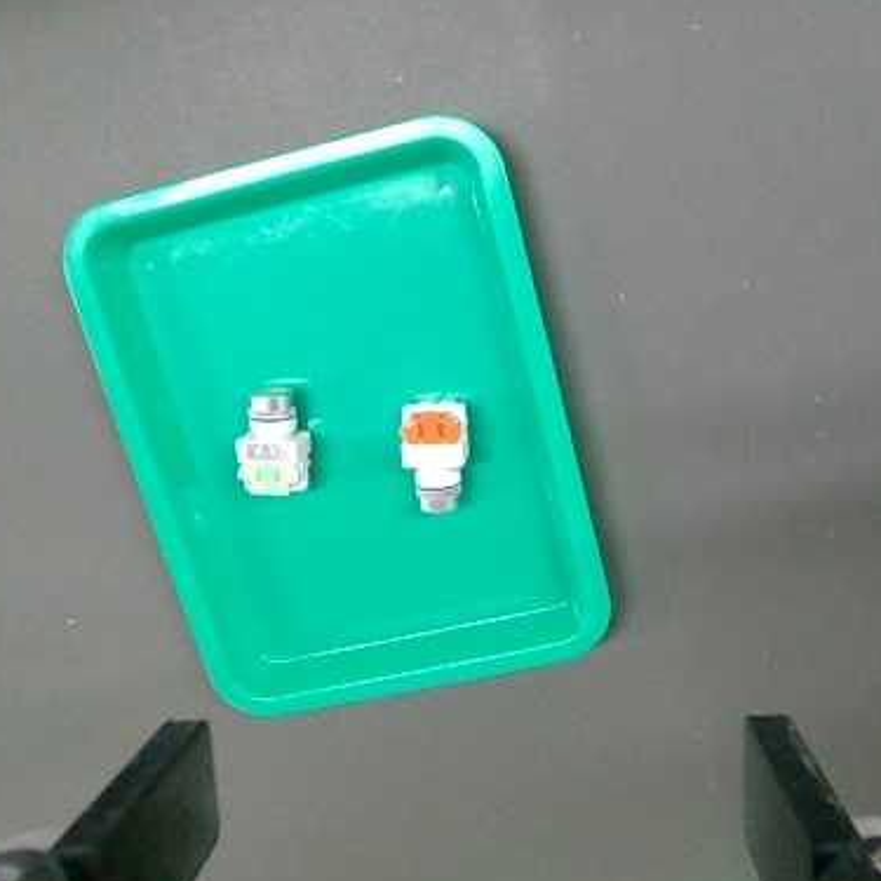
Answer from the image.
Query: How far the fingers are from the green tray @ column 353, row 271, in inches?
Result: Approximately 16.7 in.
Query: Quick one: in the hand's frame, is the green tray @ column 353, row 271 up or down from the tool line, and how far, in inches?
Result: Up: 5.0 in.
